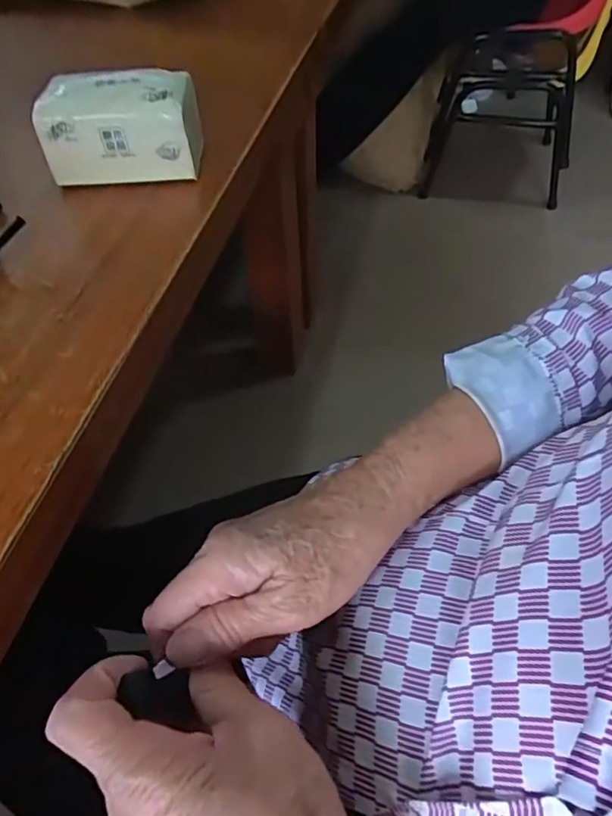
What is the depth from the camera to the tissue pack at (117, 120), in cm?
53.7
